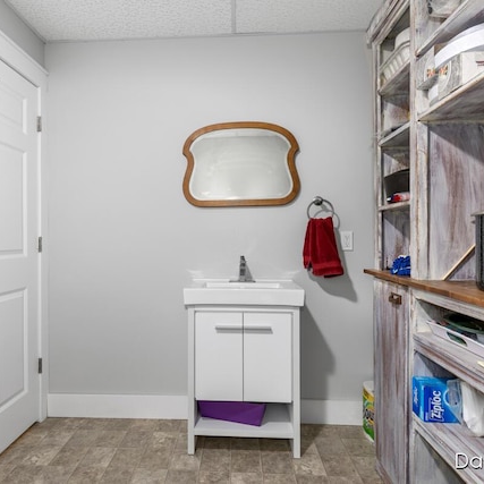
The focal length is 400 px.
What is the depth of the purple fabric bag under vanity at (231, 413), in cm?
207.4
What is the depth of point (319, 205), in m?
2.35
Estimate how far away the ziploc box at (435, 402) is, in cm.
141.3
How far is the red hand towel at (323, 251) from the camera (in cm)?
224.2
